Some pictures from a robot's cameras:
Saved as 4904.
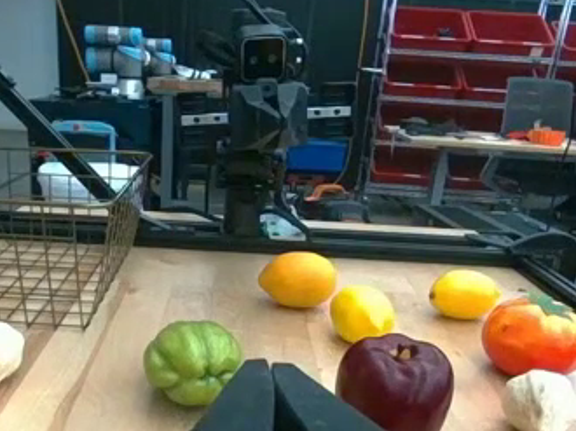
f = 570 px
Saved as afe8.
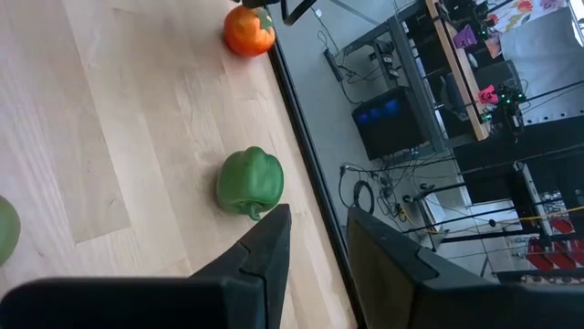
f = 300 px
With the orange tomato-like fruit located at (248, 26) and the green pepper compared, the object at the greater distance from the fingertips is the orange tomato-like fruit.
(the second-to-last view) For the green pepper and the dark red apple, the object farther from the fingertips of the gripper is the green pepper.
